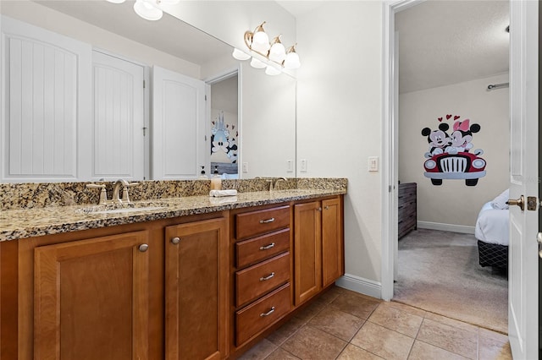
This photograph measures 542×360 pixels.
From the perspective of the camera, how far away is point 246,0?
2199mm

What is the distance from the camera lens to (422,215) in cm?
486

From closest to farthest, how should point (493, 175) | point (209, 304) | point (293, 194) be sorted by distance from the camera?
point (209, 304), point (293, 194), point (493, 175)

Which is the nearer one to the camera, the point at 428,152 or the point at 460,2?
the point at 460,2

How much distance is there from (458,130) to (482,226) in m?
2.41

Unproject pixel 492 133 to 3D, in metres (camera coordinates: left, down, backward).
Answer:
(-3.49, -0.74, -4.16)

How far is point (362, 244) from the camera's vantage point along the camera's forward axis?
2240 millimetres

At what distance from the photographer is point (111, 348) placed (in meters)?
0.90

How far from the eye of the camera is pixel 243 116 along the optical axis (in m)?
2.24

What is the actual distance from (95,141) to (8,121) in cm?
32

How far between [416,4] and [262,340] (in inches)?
104

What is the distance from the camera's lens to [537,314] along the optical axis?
0.95 metres

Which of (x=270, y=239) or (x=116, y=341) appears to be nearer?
(x=116, y=341)

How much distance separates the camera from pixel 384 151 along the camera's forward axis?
6.91 feet

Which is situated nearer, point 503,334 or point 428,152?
point 503,334

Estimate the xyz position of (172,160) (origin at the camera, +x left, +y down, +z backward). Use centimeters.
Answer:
(63, -12, -169)

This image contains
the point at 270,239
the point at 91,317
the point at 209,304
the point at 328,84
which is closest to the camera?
the point at 91,317

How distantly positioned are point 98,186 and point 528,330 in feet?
6.26

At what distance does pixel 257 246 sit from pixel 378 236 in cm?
118

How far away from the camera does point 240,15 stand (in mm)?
2150

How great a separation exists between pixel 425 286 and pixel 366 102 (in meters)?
1.71

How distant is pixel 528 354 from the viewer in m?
0.98

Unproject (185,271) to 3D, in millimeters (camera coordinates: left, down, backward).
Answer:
(358, 383, -1100)
